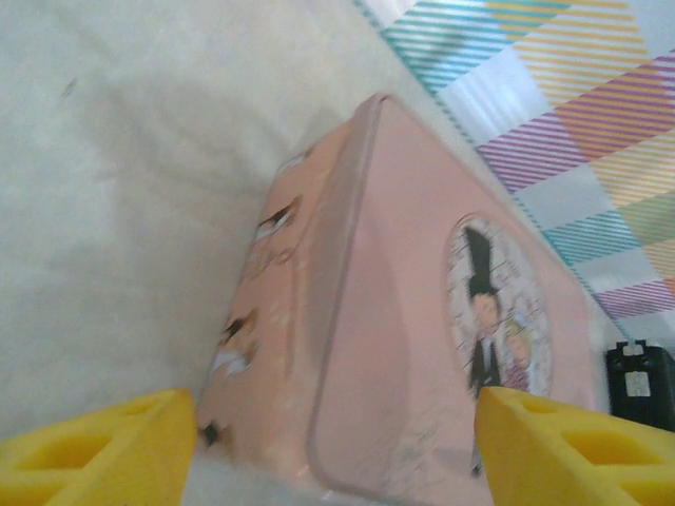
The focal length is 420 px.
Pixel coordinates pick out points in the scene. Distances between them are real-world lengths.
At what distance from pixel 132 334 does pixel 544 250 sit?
0.261 m

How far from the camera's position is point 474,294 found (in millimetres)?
208

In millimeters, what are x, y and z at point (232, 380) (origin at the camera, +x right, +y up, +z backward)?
(-41, -52, -170)

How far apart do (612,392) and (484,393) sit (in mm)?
588

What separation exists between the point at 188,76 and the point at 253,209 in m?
0.082

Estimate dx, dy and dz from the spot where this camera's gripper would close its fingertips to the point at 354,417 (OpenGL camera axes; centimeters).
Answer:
(0.7, -1.9, -4.4)

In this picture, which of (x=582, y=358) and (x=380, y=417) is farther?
(x=582, y=358)

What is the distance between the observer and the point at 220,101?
9.50 inches

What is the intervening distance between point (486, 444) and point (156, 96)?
21.6cm

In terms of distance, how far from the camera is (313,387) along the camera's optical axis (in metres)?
0.131

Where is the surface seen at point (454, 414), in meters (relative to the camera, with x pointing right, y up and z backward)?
(0.051, -0.067, -0.172)

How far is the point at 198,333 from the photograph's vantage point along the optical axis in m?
0.197

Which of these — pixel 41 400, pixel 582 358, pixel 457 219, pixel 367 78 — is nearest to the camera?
pixel 41 400

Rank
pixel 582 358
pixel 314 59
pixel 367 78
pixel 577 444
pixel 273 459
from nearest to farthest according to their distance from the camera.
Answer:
1. pixel 577 444
2. pixel 273 459
3. pixel 582 358
4. pixel 314 59
5. pixel 367 78

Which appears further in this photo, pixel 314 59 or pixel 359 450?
pixel 314 59

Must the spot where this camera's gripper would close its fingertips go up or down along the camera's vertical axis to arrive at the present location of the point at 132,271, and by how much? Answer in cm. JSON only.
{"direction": "up", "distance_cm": 2.8}

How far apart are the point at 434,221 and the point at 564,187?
393 mm

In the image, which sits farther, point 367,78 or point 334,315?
point 367,78

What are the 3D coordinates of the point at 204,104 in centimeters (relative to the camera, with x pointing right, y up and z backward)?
(-7.2, 8.4, -23.3)

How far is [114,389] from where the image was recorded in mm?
167

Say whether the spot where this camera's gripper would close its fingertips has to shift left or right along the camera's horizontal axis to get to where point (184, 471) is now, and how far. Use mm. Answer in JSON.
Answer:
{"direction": "left", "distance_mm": 32}

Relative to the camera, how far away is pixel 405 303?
6.66 inches

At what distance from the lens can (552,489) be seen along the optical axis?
0.208 feet

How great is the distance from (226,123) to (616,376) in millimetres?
590

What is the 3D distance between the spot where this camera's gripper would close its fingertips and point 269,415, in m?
0.053

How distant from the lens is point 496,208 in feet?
0.823

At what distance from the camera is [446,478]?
160mm
